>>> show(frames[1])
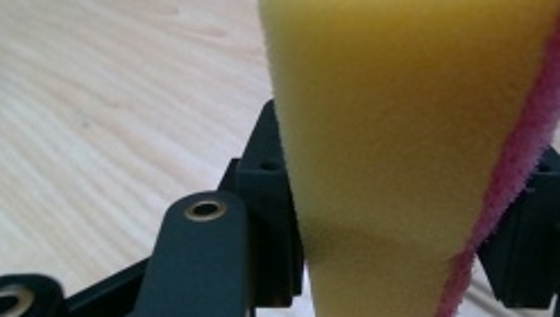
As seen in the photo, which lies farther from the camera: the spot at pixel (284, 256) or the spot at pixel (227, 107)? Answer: spot at pixel (227, 107)
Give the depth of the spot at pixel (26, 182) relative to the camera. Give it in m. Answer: 0.289
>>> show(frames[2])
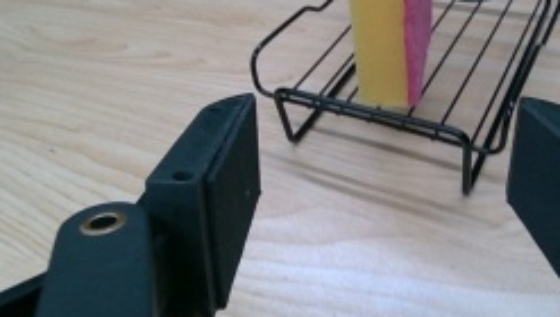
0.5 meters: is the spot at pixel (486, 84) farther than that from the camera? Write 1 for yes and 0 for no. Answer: 0
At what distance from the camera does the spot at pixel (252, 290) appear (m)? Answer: 0.238
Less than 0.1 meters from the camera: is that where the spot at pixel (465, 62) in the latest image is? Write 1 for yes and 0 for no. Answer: 0
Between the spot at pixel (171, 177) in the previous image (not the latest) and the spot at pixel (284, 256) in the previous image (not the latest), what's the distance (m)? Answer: 0.210
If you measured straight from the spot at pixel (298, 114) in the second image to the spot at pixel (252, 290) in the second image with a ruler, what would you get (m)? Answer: 0.123
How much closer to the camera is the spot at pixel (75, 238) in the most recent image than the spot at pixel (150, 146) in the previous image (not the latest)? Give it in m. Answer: 0.232
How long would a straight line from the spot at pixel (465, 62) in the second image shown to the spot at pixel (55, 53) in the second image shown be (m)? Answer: 0.351
